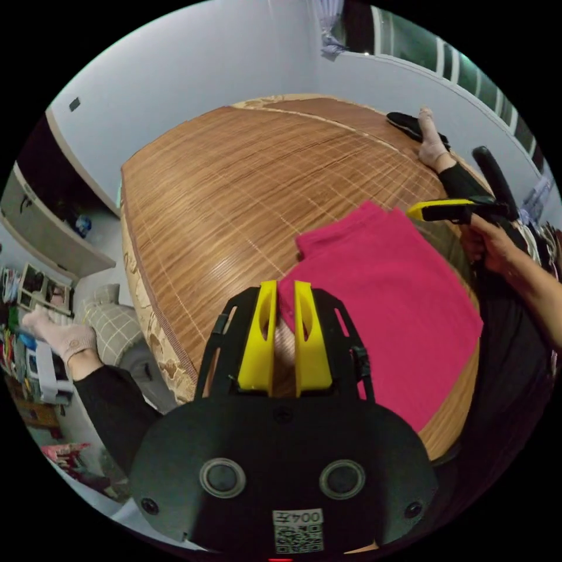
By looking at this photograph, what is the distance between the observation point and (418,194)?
0.327 meters

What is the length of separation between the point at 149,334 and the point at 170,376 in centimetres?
9.0

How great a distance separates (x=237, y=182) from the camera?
0.351 m

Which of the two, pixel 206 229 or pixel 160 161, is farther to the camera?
pixel 160 161

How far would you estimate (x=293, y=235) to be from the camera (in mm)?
287

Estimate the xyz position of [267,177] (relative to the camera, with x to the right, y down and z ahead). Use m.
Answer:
(-0.038, -0.267, 0.353)

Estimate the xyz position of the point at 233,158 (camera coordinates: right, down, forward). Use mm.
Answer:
(-151, -387, 400)

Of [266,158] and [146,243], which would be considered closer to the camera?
[146,243]

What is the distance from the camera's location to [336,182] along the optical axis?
33.9cm

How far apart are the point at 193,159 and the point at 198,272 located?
1.593 ft

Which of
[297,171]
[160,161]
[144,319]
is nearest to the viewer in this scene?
[144,319]

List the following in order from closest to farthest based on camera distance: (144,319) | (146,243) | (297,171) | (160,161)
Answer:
(144,319), (146,243), (297,171), (160,161)

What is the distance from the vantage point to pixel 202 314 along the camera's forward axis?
0.781 feet

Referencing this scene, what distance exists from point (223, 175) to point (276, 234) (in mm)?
265

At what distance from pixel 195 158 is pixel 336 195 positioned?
502mm

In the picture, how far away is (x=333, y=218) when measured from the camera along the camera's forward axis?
11.82 inches

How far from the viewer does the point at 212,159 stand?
0.412 meters

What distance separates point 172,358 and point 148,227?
0.323m

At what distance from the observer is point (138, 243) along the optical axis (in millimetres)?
301

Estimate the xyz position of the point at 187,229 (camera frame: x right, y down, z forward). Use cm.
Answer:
(-20.3, -12.1, 30.3)

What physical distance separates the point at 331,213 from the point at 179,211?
0.349 metres

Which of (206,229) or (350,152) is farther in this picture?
(350,152)

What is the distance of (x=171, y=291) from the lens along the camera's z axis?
252 mm
